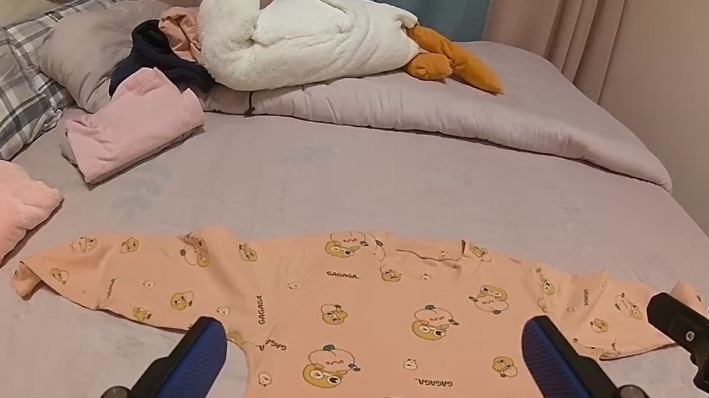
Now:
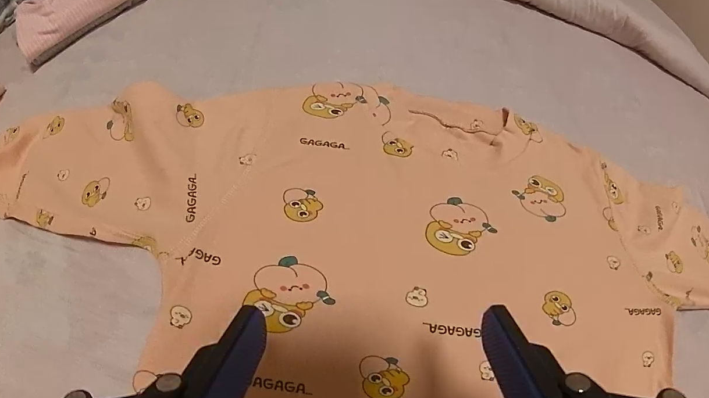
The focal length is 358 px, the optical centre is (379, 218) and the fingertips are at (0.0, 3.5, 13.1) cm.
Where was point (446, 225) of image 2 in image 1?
[425, 322]
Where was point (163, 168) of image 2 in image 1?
[239, 288]
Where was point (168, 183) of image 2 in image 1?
[244, 299]
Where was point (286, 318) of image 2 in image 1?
[331, 379]
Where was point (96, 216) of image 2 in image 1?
[186, 317]
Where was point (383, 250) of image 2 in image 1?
[387, 339]
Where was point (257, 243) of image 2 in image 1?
[308, 337]
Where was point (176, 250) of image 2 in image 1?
[256, 340]
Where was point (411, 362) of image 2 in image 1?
out of view
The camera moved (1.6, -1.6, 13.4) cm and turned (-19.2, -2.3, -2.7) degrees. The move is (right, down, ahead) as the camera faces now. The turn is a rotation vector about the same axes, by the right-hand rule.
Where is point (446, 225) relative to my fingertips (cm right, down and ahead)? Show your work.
Match in image 1: (425, 322)
Lens distortion: too large to triangulate
Depth ≈ 22.3 cm
Right of the camera = (x − centre x) × depth ÷ focal length = (446 − 379) × 22.3 ÷ 358 = 4.2 cm
Down from the camera = (y − centre y) × depth ÷ focal length = (225 − 218) × 22.3 ÷ 358 = 0.4 cm
Offset = (right, down, depth) − fingertips = (4.2, 0.4, 22.3) − (0.0, 3.5, 13.1) = (4.2, -3.1, 9.2) cm
Would the fingertips close on that exact spot? no
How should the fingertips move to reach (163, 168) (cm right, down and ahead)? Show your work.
Match in image 1: (239, 288)
Lens distortion: too large to triangulate
Depth ≈ 20.4 cm
Right of the camera ≈ -14.4 cm
Down from the camera ≈ -3.3 cm
Offset = (right, down, depth) − fingertips = (-14.4, -3.3, 20.4) − (0.0, 3.5, 13.1) = (-14.4, -6.8, 7.3) cm
Would the fingertips close on that exact spot? no
